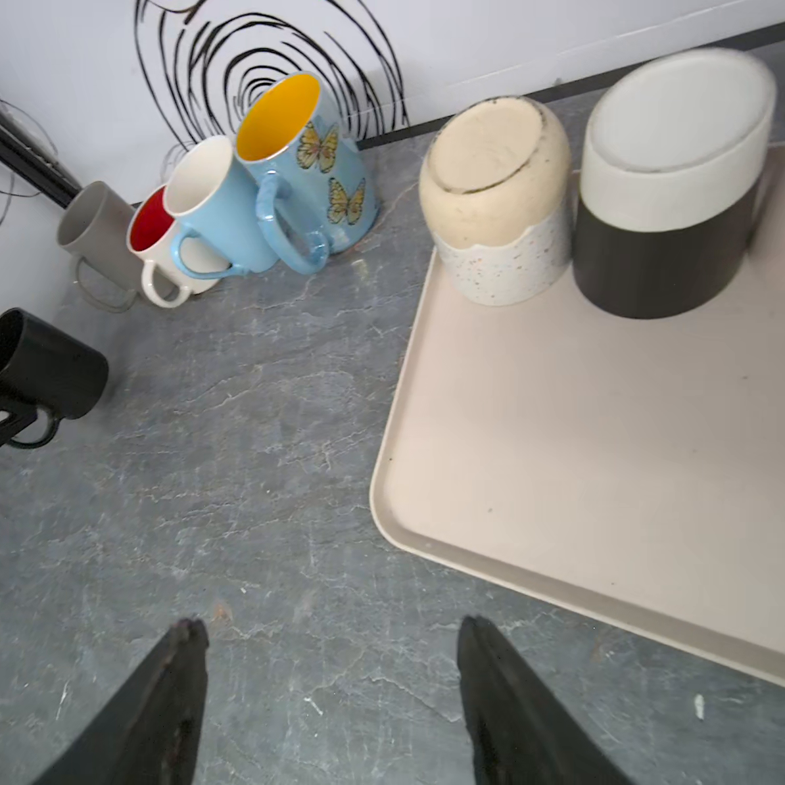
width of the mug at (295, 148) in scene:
0.09m
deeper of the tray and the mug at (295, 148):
the mug
